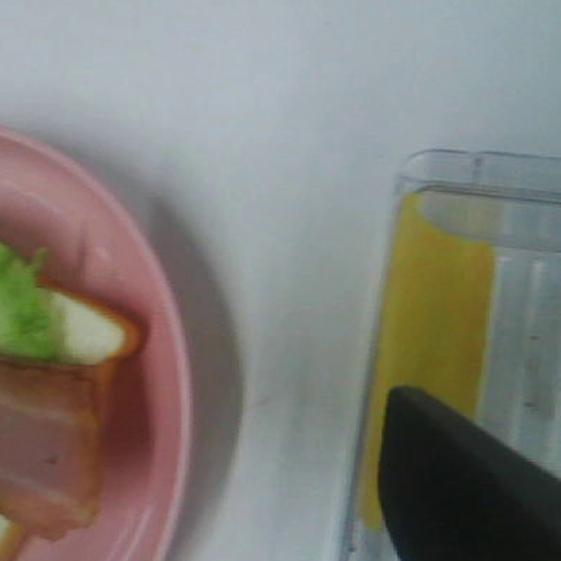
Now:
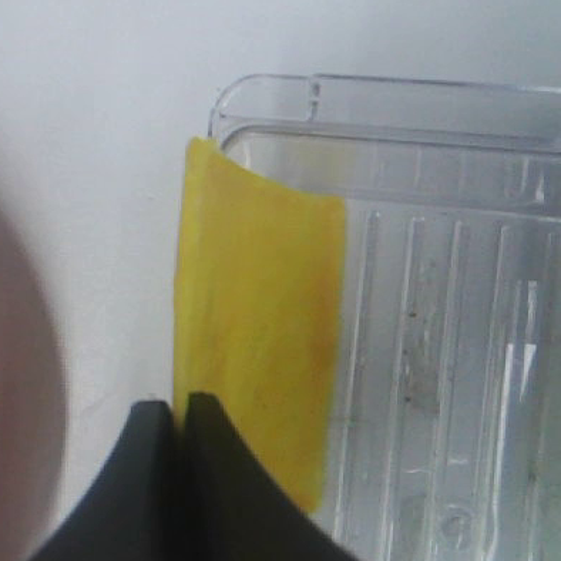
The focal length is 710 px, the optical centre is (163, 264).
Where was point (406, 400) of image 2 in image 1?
[527, 406]
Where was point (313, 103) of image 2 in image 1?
[477, 171]
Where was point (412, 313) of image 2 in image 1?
[534, 337]
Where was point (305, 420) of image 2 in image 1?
hidden
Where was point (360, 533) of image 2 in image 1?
hidden
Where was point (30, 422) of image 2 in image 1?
[213, 411]
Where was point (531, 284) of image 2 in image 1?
out of view
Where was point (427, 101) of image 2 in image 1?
[558, 172]
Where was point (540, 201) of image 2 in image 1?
out of view
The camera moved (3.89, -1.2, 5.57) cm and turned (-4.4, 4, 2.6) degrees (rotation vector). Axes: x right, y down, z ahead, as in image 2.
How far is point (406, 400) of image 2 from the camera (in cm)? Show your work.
Match in image 1: (527, 406)
Lens distortion: small
Corrected for the turn = (527, 406) rotated by (4.4, -4, -2.6) degrees = (467, 332)
Disparity in y = 332 - 400 = -68 px
Pixels from centre = 332 - 264 = 68 px
Depth = (focal length · move down - pixels from centre · move ahead) / disparity = (710 · (-1.2) - 68 · 5.57) / (-68) = (-852 - 378.76) / (-68) = -1230.76 / (-68) = 18.1 cm
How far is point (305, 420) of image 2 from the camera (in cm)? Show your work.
Match in image 1: hidden, so can't triangulate
Estimated depth ≈ 17.9 cm
